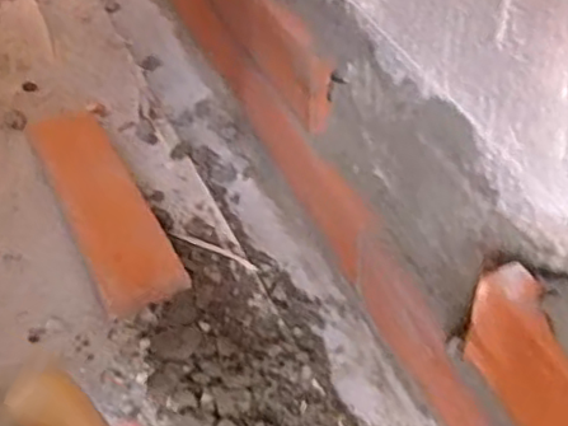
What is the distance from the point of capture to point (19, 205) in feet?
1.961

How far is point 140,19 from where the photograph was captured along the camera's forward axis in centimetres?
83.1

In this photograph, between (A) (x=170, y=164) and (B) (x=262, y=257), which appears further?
(A) (x=170, y=164)

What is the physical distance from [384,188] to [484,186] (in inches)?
4.65

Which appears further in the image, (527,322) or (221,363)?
(221,363)

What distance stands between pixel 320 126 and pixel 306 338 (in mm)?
146

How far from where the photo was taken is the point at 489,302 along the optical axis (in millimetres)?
360

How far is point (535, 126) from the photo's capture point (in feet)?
1.137

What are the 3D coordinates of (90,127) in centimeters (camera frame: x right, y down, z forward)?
(-16.5, -7.3, 64.9)

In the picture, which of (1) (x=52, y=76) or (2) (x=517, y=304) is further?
(1) (x=52, y=76)

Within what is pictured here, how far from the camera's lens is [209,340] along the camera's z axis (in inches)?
19.35

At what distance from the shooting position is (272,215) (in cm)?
60.2

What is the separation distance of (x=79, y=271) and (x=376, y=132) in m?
0.229

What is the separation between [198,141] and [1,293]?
8.58 inches

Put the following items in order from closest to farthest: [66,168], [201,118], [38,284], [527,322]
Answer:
[527,322], [38,284], [66,168], [201,118]

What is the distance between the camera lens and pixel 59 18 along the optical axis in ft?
2.673

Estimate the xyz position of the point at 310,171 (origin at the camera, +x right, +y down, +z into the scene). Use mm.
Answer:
(18, -30, 551)

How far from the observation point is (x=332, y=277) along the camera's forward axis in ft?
1.810

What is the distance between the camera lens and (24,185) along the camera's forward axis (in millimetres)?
612

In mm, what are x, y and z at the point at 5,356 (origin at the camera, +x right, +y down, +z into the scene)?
(-185, 95, 497)

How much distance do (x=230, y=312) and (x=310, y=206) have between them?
100 millimetres

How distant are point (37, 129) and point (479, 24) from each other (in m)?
0.429

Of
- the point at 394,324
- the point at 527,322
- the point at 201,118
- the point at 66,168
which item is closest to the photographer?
the point at 527,322
